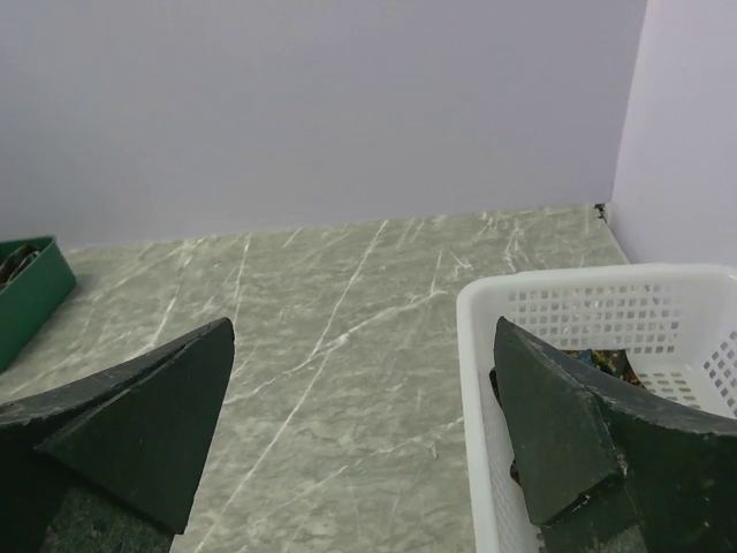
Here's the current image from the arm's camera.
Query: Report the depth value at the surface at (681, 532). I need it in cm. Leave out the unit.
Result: 6.0
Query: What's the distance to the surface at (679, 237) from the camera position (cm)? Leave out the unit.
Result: 51.9
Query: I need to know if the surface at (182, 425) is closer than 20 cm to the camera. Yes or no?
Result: yes
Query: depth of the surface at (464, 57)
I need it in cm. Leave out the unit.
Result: 60.9
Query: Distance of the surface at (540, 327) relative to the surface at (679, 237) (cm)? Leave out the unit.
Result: 21.9
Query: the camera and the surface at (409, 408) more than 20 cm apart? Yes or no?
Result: yes
